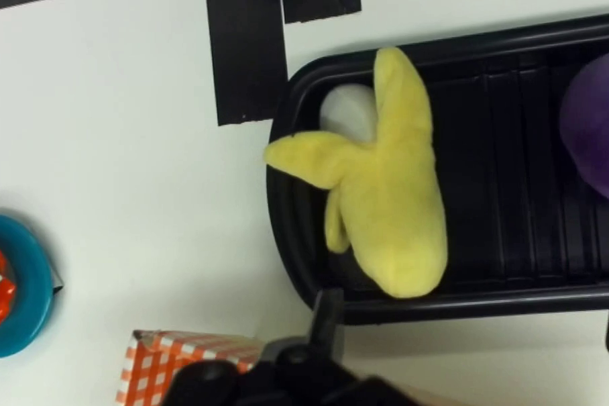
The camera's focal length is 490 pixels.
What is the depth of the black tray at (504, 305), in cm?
26.1
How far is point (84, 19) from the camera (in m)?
0.333
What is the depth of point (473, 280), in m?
0.286
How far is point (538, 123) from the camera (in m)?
0.280
